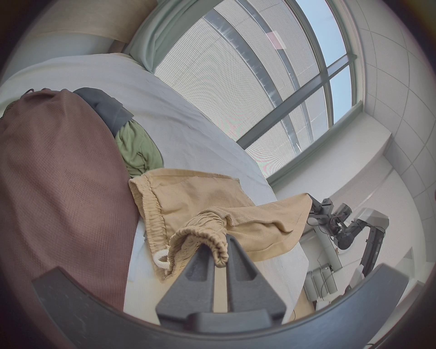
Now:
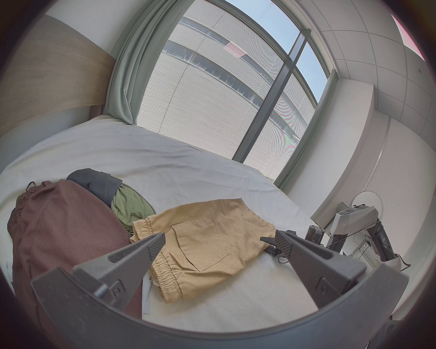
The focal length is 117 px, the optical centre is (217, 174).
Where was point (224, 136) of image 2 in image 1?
[235, 118]
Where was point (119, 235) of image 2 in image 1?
[116, 172]
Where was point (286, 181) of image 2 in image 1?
[274, 183]
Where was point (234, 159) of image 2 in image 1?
[237, 143]
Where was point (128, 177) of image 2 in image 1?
[139, 116]
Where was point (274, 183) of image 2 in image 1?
[266, 179]
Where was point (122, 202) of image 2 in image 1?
[130, 136]
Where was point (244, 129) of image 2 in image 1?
[256, 120]
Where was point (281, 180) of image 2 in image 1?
[270, 180]
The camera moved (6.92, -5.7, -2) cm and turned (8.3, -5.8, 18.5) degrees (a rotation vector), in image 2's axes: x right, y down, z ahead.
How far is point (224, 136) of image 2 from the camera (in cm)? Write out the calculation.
In image 1: (235, 118)
Lens distortion: small
Without the rotation = (235, 118) rotated by (-8.3, 5.8, -18.5) degrees = (230, 132)
Disparity in x = 230 - 224 = 6 px, too small to triangulate
Depth by eye: about 142.8 cm
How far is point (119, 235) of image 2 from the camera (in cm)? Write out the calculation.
In image 1: (116, 172)
Lens distortion: too large to triangulate
Depth by eye: about 16.8 cm
